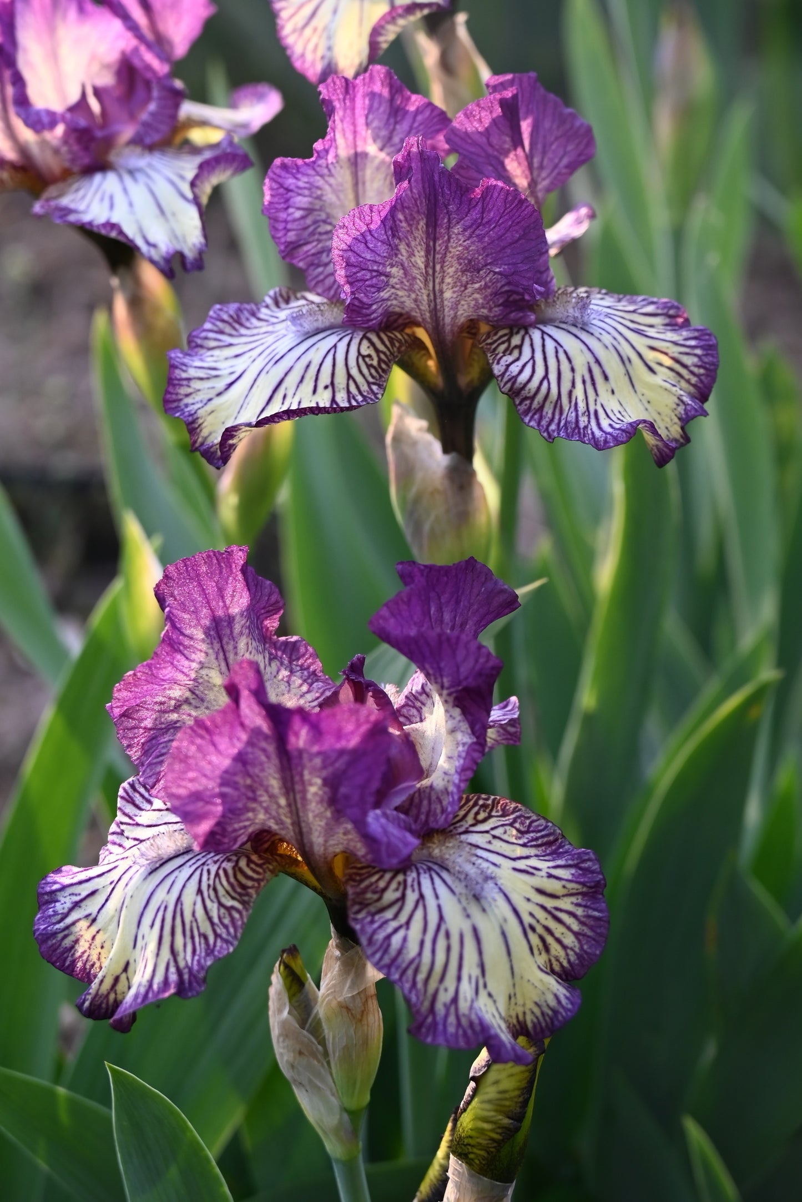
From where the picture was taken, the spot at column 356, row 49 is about 46.1 cm away.
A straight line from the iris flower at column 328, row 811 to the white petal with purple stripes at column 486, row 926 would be 3.8 cm long.
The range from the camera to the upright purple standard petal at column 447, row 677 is 35.5 cm.
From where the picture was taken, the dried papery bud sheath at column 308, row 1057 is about 38.0 cm away.
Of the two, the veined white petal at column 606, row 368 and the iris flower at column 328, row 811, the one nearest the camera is the iris flower.
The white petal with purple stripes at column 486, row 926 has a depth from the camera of 34.3 cm.
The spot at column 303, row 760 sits 34.1 cm from the camera.
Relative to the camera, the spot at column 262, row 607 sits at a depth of 37.2 cm.
